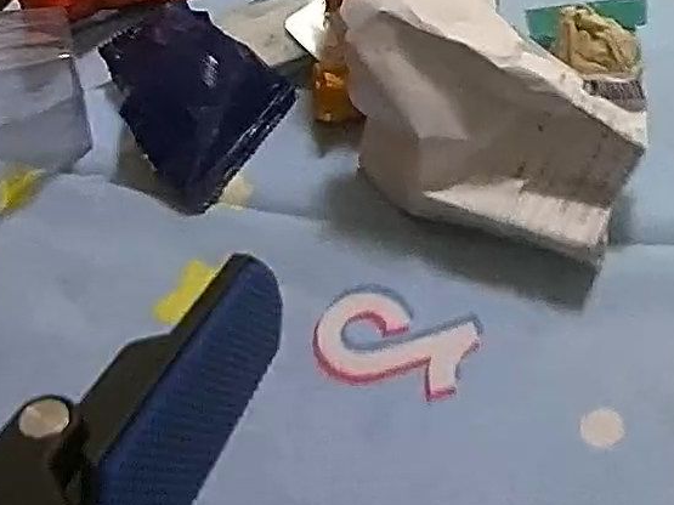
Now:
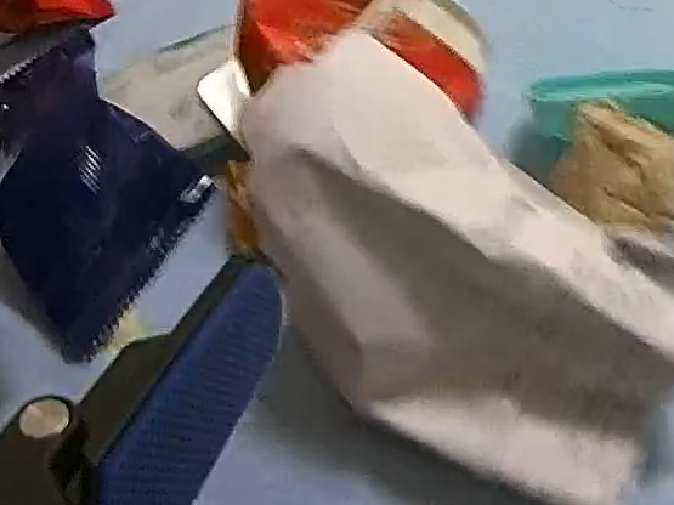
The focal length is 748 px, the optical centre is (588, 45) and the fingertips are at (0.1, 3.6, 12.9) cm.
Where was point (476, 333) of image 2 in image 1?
[497, 133]
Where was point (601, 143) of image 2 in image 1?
[578, 28]
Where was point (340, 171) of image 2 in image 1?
[408, 24]
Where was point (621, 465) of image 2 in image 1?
[600, 222]
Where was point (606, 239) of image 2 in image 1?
[582, 80]
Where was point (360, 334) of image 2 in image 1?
[420, 133]
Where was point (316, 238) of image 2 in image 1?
[392, 68]
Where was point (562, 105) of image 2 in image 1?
[549, 14]
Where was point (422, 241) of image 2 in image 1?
[462, 66]
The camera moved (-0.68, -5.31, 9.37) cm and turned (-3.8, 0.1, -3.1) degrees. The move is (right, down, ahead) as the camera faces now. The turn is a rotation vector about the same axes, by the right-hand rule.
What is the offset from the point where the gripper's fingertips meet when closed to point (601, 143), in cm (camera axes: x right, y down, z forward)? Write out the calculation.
Same point in image 1: (578, 28)
Lens distortion: small
Without the rotation = (578, 28) rotated by (3.8, -0.1, 3.1) degrees = (579, -22)
Parallax in y = -22 - 143 = -165 px
Pixels from centre = -22 - 45 = -67 px
Depth = (focal length · move down - pixels from centre · move ahead) / parallax = (748 · (-5.31) - (-67) · 9.37) / (-165) = (-3971.88 - (-627.79)) / (-165) = -3344.09 / (-165) = 20.3 cm
Right of the camera = (x - centre x) · depth / focal length = (601 - 588) · 20.3 / 748 = 0.4 cm
Down from the camera = (y - centre y) · depth / focal length = (143 - 45) · 20.3 / 748 = 2.7 cm
Offset = (right, down, depth) - fingertips = (0.4, 2.7, 20.3) - (0.1, 3.6, 12.9) = (0.3, -0.9, 7.4) cm
Between the fingers? no
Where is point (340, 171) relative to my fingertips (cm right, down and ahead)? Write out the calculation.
Same point in image 1: (408, 24)
Lens distortion: significant, but it mostly cancels in the depth
Without the rotation = (408, 24) rotated by (3.8, -0.1, 3.1) degrees = (409, -36)
Parallax in y = -36 - 171 = -207 px
Pixels from centre = -36 - 45 = -81 px
Depth = (focal length · move down - pixels from centre · move ahead) / parallax = (748 · (-5.31) - (-81) · 9.37) / (-207) = (-3971.88 - (-758.97)) / (-207) = -3212.91 / (-207) = 15.5 cm
Right of the camera ≈ -5.4 cm
Down from the camera ≈ 2.7 cm
Offset = (right, down, depth) - fingertips = (-5.4, 2.7, 15.5) - (0.1, 3.6, 12.9) = (-5.5, -0.9, 2.6) cm
Between the fingers? no
